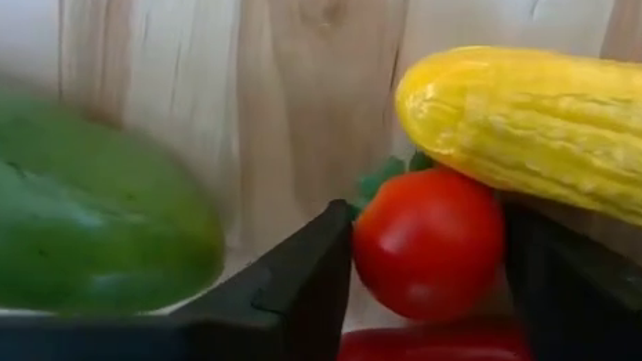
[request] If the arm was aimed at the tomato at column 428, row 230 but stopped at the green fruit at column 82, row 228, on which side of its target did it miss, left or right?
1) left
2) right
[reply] 1) left
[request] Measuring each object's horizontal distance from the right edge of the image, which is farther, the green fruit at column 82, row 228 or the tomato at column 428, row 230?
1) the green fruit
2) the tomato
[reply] 1) the green fruit
